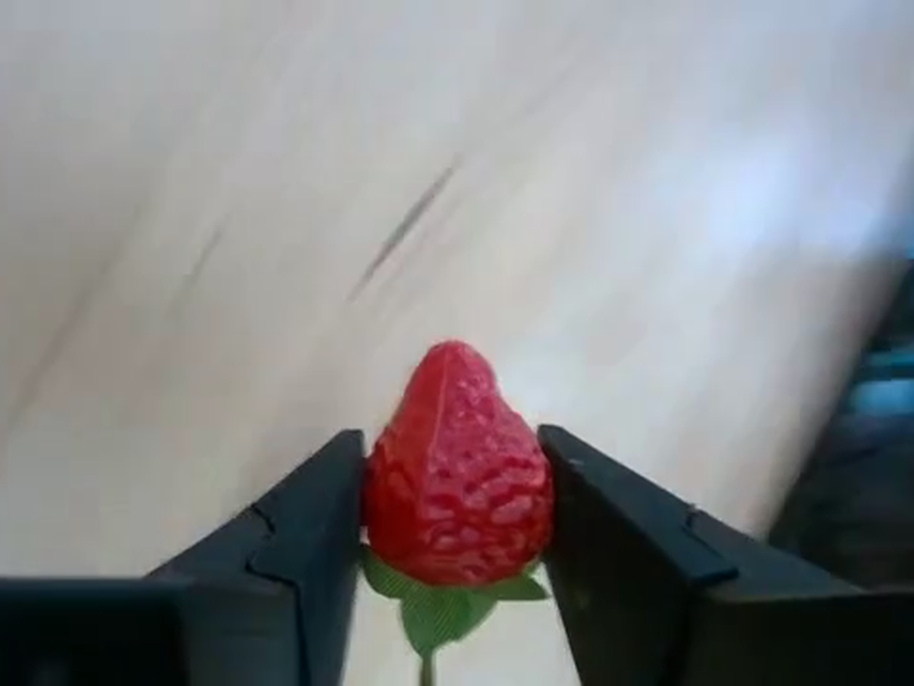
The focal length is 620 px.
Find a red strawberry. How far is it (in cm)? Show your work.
Position in the image: (459, 498)
Edge pixels: (416, 577), (508, 404)
Size in pixels = √((508 - 416)² + (577 - 404)²) = 196 px
Physical size ≈ 2.8 cm
Depth = focal length × physical size / size in pixels = 620 × 2.8 / 196 = 8.9 cm
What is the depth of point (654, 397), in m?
0.214
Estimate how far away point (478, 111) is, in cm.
15.7
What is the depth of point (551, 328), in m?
0.182
